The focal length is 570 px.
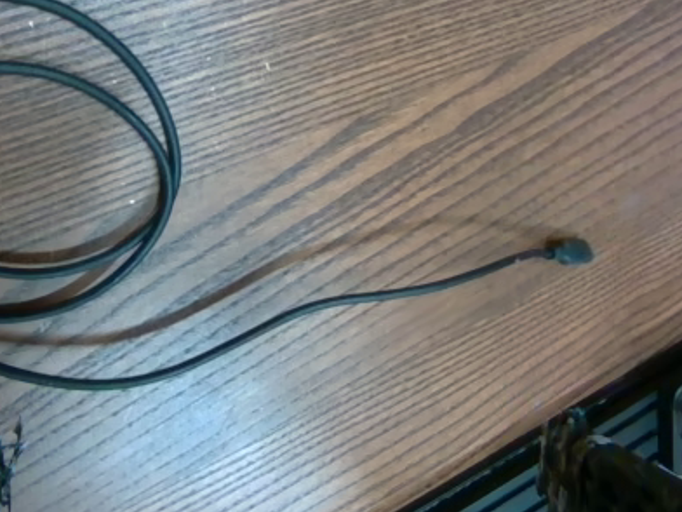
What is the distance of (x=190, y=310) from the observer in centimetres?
21.7

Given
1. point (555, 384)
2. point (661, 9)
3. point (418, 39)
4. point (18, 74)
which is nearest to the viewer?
point (18, 74)

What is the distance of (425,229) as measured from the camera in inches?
10.10

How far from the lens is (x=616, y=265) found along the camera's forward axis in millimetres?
322

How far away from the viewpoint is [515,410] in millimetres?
323

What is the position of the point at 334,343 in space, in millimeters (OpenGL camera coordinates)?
(-3, -39, -254)

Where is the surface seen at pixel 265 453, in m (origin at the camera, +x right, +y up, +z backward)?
(-0.035, -0.090, -0.256)

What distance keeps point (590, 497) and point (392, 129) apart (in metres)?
0.17

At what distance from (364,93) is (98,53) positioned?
10.0 centimetres

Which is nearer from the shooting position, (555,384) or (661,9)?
(661,9)

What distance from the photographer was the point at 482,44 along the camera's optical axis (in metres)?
0.24

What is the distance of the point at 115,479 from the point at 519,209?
21.7 centimetres

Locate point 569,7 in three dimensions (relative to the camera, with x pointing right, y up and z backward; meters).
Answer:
(0.099, 0.108, -0.254)

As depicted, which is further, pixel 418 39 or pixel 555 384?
pixel 555 384

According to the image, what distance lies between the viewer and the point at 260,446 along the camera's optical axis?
0.25 metres

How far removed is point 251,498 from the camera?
0.854 ft

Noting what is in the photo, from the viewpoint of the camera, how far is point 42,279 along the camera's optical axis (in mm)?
188

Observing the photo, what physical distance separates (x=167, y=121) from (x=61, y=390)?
0.357 ft

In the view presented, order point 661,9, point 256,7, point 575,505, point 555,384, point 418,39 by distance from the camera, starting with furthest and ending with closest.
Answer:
point 555,384
point 661,9
point 418,39
point 256,7
point 575,505

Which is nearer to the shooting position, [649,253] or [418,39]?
[418,39]

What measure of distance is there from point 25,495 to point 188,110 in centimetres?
16.2

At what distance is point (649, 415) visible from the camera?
354 mm

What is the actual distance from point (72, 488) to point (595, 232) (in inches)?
10.89
